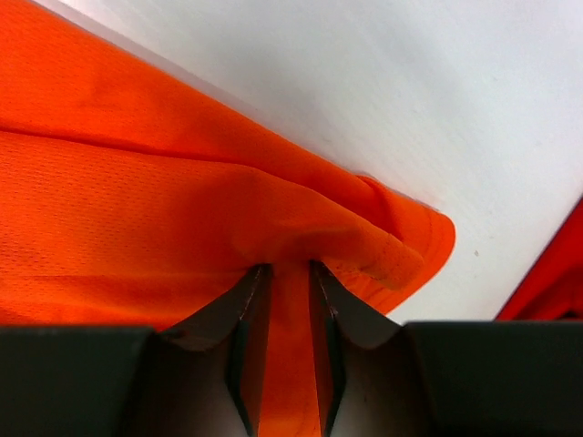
Which is at a greater distance from the camera, the point at (x=499, y=290) or the point at (x=234, y=18)?
=> point at (x=499, y=290)
How far is the point at (x=577, y=281) from where the picture was taken (mm)? No need to be exact. Leave out the unit.
=> 218
what's the real distance the point at (x=201, y=147) to the point at (x=577, y=281)
[mm] No need to be exact. Leave out the unit.
=> 240
What is the depth value of the point at (x=350, y=133) (mm)? No need to be exact. Leave out the unit.
=> 132
How far does the camera sit from the point at (x=548, y=15) (mm)? No need to be exact. Leave out the unit.
=> 131
For this image, determine the depth of the point at (x=222, y=78). [mm] No need to be exact. Leave out the unit.
=> 109
Give me the range from the camera to the point at (x=201, y=147). [mm] No need to be exact. Leave out the unit.
=> 112
